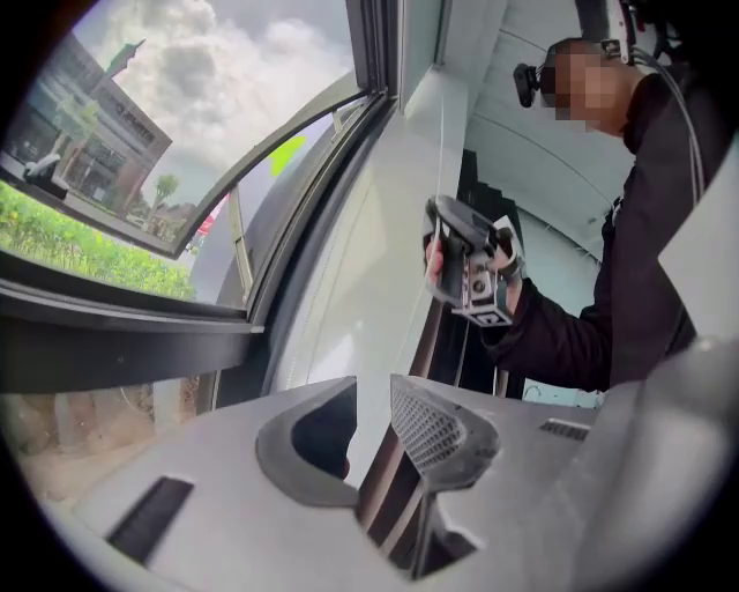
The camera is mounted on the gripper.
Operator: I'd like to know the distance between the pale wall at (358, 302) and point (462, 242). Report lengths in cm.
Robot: 20.1
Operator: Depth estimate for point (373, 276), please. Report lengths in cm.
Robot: 32.9
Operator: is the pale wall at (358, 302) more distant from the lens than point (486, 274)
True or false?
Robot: True
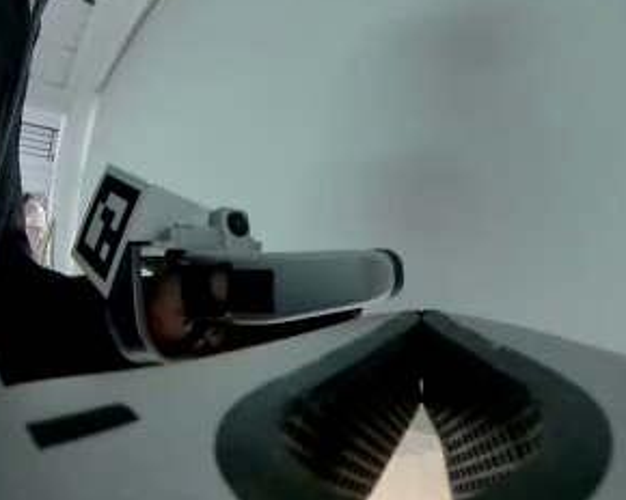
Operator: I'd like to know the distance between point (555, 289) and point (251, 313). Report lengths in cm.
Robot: 32.2
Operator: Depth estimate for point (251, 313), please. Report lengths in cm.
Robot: 16.4
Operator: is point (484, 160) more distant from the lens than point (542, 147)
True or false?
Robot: True
